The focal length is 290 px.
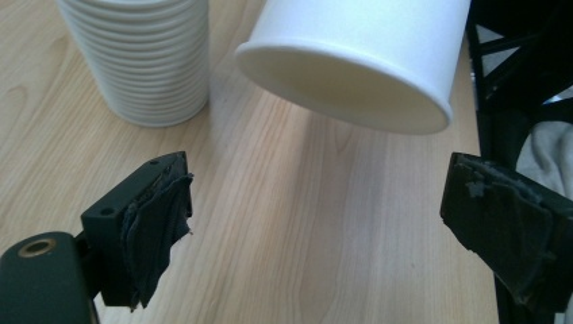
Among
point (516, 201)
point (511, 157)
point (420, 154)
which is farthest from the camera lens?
point (511, 157)

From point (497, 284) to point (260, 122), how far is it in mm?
209

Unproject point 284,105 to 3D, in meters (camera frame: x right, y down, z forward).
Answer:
(-0.002, -0.045, 0.233)

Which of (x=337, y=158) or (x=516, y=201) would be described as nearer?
(x=516, y=201)

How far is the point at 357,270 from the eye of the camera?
187 millimetres

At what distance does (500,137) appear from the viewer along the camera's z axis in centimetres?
29.1

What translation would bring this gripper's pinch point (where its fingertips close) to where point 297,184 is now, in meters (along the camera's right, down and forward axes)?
(-0.002, 0.013, 0.094)

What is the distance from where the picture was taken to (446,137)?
10.12 inches

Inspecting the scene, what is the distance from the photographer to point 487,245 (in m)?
0.072

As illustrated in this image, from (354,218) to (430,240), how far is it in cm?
5.8

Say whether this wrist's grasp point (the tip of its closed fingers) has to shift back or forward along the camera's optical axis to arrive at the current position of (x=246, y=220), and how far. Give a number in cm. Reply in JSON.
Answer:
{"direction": "forward", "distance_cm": 7.5}

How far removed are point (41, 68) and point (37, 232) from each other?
119 millimetres

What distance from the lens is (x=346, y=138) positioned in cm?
23.2

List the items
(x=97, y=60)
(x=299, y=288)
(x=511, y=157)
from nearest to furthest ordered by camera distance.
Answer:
(x=97, y=60)
(x=299, y=288)
(x=511, y=157)

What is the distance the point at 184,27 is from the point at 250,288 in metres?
0.145

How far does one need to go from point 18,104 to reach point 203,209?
13.9 centimetres

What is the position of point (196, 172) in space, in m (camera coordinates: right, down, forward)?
(-0.059, 0.007, 0.194)

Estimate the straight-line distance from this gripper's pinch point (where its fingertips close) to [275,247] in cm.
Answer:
8.9

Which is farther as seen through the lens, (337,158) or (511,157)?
(511,157)

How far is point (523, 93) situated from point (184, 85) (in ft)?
1.249

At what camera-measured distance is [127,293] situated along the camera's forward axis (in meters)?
0.069

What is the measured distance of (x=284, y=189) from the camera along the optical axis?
201 mm

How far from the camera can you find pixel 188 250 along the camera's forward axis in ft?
0.561

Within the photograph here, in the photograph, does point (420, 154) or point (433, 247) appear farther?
point (420, 154)

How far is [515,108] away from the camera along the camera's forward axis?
0.327 m

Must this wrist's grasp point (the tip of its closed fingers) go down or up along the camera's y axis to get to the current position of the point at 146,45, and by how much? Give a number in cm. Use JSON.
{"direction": "up", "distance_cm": 5.9}

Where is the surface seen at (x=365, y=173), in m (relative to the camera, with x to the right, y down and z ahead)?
(0.060, 0.009, 0.222)
